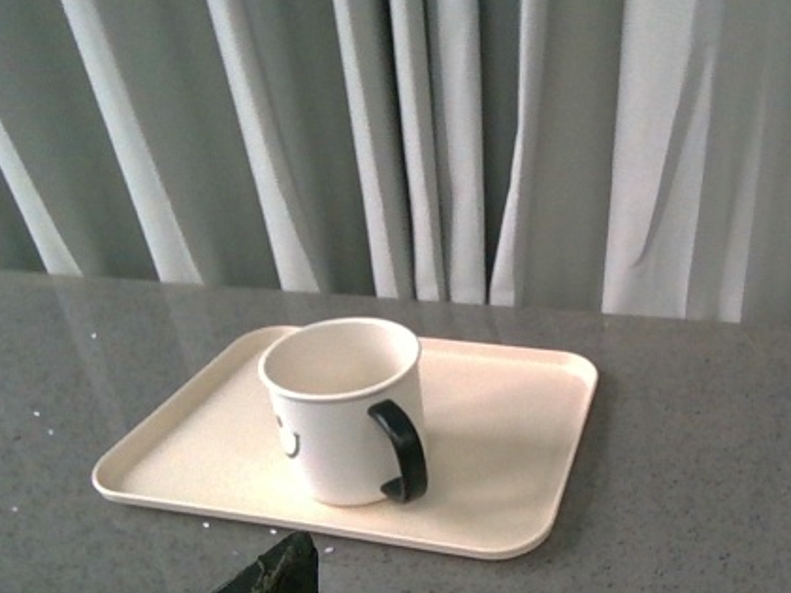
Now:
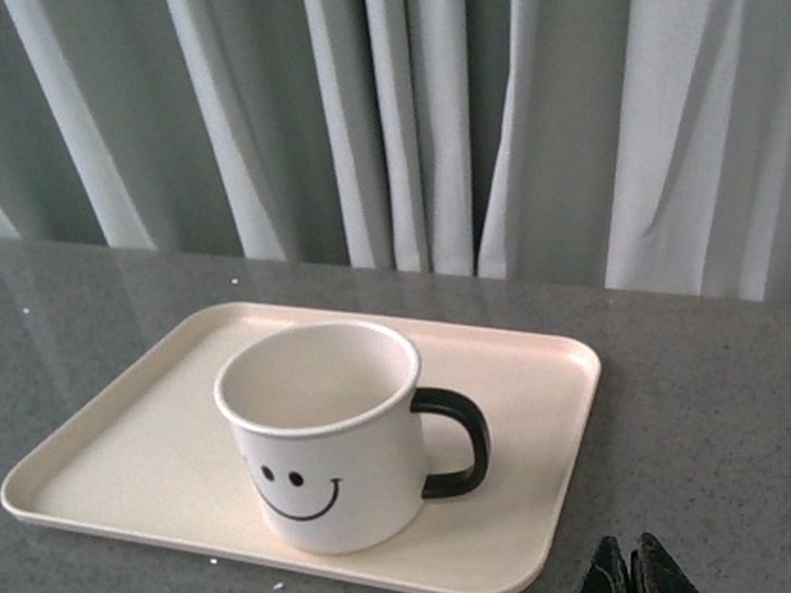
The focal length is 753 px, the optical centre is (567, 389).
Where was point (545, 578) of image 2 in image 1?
[552, 541]
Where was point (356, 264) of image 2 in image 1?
[381, 294]
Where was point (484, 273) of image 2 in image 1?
[495, 301]
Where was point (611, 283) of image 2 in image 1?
[606, 308]
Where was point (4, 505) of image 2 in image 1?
[96, 487]
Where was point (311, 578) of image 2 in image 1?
[356, 542]
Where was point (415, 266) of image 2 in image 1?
[434, 296]
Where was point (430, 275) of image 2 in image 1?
[447, 304]
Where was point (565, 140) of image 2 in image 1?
[565, 184]
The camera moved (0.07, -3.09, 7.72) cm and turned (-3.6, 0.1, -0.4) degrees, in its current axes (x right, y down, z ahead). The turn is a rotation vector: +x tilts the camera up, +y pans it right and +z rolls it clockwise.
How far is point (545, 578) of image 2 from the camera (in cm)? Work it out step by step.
Same point in image 1: (552, 541)
Lens distortion: small
Without the rotation = (552, 541) rotated by (3.6, -0.1, 0.4) degrees = (550, 492)
Shift in y = 492 - 578 = -86 px
Pixels from centre = 492 - 389 = 103 px
Depth = (focal length * move down - pixels from centre * move ahead) / shift = (753 * (-3.09) - 103 * 7.72) / (-86) = (-2326.77 - 795.16) / (-86) = -3121.93 / (-86) = 36.3 cm
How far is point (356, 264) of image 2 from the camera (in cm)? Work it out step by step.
Same point in image 1: (381, 294)
Lens distortion: small
Without the rotation = (381, 294) rotated by (3.6, -0.1, 0.4) degrees = (379, 244)
Shift in x = 379 - 356 = 23 px
Pixels from centre = 379 - 567 = -188 px
Depth = (focal length * move right - pixels from centre * move ahead) / shift = (753 * 0.07 - (-188) * 7.72) / 23 = (52.71 - (-1451.36)) / 23 = 1504.07 / 23 = 65.4 cm
